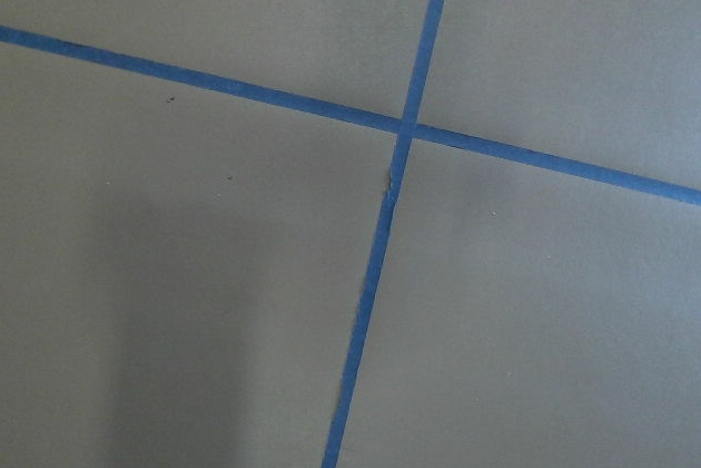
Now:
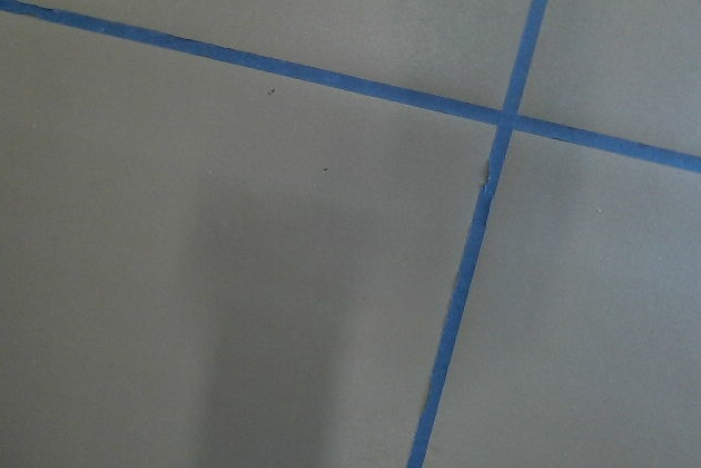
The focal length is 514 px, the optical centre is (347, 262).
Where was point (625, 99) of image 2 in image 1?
[515, 108]
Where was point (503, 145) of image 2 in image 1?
[403, 153]
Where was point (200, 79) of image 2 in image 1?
[95, 86]
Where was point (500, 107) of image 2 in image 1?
[400, 116]
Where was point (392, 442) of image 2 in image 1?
[306, 446]
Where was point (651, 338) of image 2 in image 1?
[544, 332]
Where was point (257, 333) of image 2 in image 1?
[165, 346]
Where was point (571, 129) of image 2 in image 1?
[466, 137]
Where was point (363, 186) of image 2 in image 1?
[268, 194]
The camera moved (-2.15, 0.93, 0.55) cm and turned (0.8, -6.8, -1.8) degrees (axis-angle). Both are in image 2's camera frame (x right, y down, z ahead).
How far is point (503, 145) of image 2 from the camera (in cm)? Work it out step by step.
Same point in image 1: (403, 153)
Lens distortion: small
Without the rotation = (403, 153) rotated by (-0.8, 6.8, 1.8) degrees = (469, 161)
Shift in x = 469 - 503 = -34 px
Pixels from centre = 469 - 347 = 122 px
Depth = (focal length * move right - pixels from centre * move ahead) / shift = (514 * (-2.15) - 122 * 0.55) / (-34) = (-1105.1 - 67.1) / (-34) = -1172.2 / (-34) = 34.5 cm
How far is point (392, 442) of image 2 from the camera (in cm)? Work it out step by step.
Same point in image 1: (306, 446)
Lens distortion: small
Without the rotation = (306, 446) rotated by (-0.8, 6.8, 1.8) degrees = (361, 453)
Shift in x = 361 - 392 = -31 px
Pixels from centre = 361 - 347 = 14 px
Depth = (focal length * move right - pixels from centre * move ahead) / shift = (514 * (-2.15) - 14 * 0.55) / (-31) = (-1105.1 - 7.7) / (-31) = -1112.8 / (-31) = 35.9 cm
